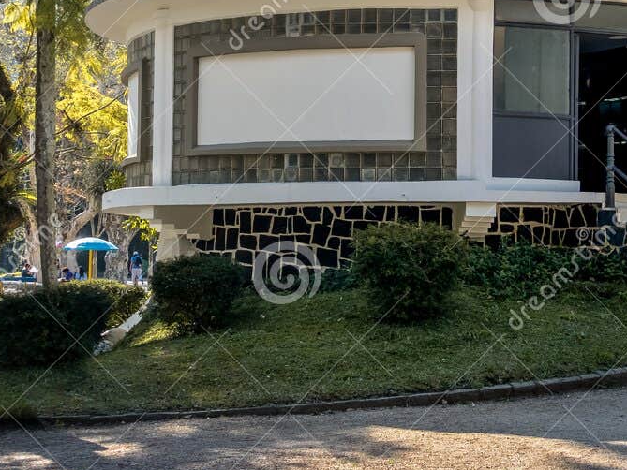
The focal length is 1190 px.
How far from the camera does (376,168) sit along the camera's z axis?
44.9 ft

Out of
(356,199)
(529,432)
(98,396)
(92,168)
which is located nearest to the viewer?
(529,432)

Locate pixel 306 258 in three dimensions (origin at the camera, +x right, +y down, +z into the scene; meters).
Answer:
(-0.07, 0.27, 14.06)

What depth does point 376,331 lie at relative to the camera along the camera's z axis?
1169cm

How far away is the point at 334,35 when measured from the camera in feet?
45.5

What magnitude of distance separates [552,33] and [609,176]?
186 cm

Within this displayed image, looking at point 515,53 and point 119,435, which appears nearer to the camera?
point 119,435

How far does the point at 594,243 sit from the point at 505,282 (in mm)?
1610

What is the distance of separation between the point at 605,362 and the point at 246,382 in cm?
335

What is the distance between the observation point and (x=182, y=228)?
15.4 m

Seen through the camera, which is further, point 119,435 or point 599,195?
point 599,195

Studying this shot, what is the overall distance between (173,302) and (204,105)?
285 cm

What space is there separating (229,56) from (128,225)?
84.4 feet

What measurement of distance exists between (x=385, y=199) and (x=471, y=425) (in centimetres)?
492

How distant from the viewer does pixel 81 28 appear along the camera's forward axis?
1958 centimetres

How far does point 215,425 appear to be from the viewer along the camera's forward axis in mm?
9286

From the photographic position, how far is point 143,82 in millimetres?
16040

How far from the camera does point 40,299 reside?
11494 mm

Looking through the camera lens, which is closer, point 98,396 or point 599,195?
point 98,396

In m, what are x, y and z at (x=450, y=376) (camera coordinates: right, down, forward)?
(1.21, 1.25, 10.52)

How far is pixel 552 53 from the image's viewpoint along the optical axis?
45.9 ft

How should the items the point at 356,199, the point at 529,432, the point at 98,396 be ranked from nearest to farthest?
the point at 529,432, the point at 98,396, the point at 356,199

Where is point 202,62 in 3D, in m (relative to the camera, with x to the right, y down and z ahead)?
(-1.35, -2.13, 14.69)
